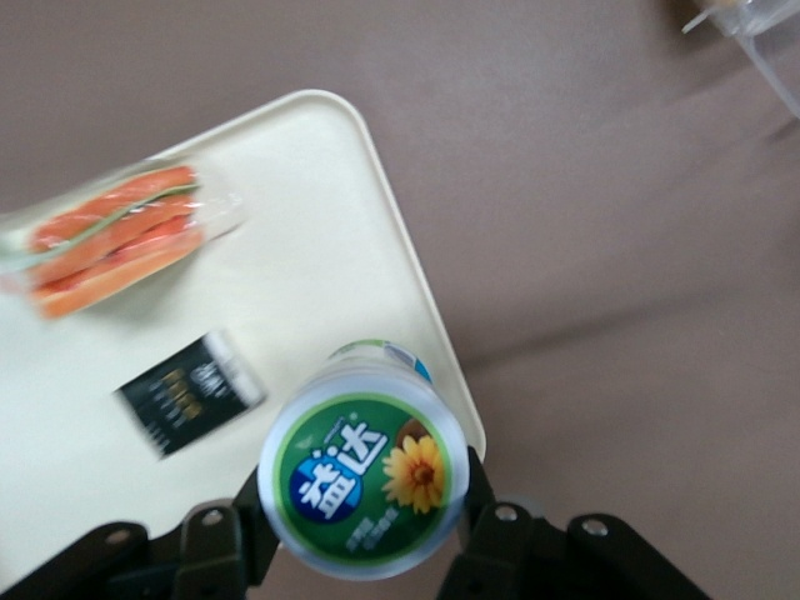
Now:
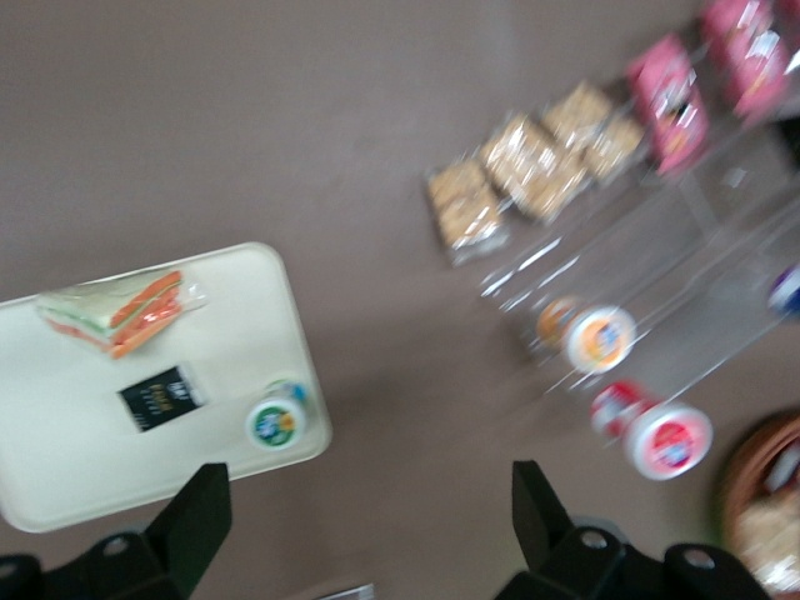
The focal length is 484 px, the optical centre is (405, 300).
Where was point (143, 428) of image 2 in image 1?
[164, 451]
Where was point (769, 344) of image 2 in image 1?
out of view
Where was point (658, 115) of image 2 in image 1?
out of view
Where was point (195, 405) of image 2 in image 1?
[244, 405]
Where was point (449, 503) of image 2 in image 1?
[726, 557]
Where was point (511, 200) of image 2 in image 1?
out of view
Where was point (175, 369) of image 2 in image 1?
[201, 342]
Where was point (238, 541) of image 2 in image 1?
out of view
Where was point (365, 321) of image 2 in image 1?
[534, 220]
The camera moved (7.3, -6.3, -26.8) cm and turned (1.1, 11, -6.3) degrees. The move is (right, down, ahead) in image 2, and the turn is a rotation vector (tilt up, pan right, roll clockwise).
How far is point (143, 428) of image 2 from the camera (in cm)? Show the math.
In image 1: (164, 451)
Lens distortion: small
With the camera's turn undone = (164, 451) rotated by (-1.1, -11, 6.3) degrees = (13, 445)
Parallax in x = 13 - 143 = -130 px
Pixels from centre = 13 - 405 = -392 px
Depth = (focal length * move right - pixels from centre * move ahead) / parallax = (484 * 7.3 - (-392) * (-26.8)) / (-130) = (3533.2 - 10505.6) / (-130) = -6972.4 / (-130) = 53.6 cm
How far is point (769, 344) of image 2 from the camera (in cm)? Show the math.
In image 1: out of view, so can't triangulate
Estimated depth ~ 62.8 cm
